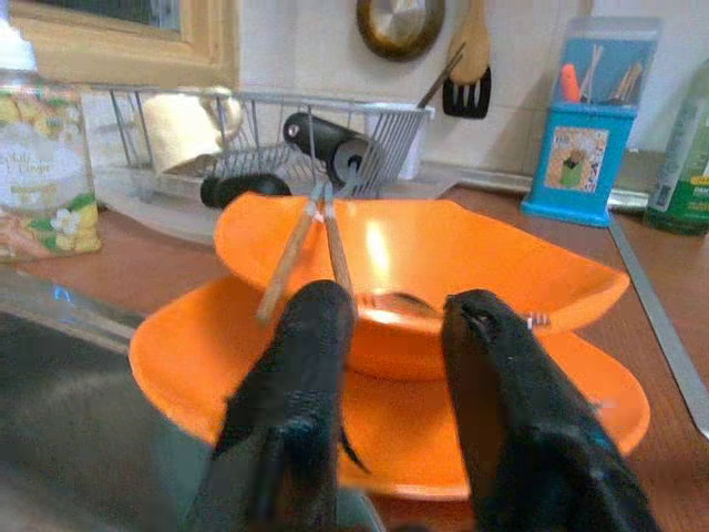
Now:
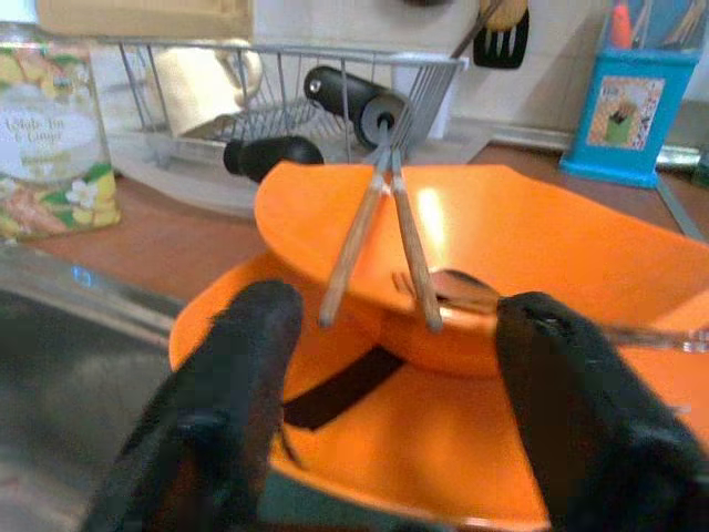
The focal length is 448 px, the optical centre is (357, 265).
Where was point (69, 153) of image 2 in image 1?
[55, 184]
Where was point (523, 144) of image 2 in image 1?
[489, 187]
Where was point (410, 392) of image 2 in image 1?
[347, 392]
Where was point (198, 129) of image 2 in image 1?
[180, 167]
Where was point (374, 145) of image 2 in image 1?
[342, 183]
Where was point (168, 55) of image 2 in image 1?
[155, 101]
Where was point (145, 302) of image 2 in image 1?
[117, 317]
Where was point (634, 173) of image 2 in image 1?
[587, 213]
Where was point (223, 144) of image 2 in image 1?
[201, 180]
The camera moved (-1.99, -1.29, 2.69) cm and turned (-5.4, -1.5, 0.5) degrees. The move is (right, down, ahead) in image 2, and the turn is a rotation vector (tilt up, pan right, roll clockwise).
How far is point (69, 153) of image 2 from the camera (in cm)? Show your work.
In image 1: (55, 184)
Lens distortion: small
With the camera's turn undone = (55, 184) rotated by (5.4, 1.5, -0.5) degrees = (65, 144)
Parallax in y = 144 - 153 = -9 px, too small to triangulate
Depth ~ 29.5 cm
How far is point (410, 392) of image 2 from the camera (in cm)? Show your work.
In image 1: (347, 392)
Lens distortion: small
With the camera's turn undone = (347, 392) rotated by (5.4, 1.5, -0.5) degrees = (360, 347)
Parallax in x = 360 - 410 = -50 px
Pixels from centre = 360 - 357 = 3 px
Depth = (focal length * move right - pixels from centre * move ahead) / parallax = (448 * (-1.99) - 3 * 2.69) / (-50) = (-891.52 - 8.07) / (-50) = -899.59 / (-50) = 18.0 cm
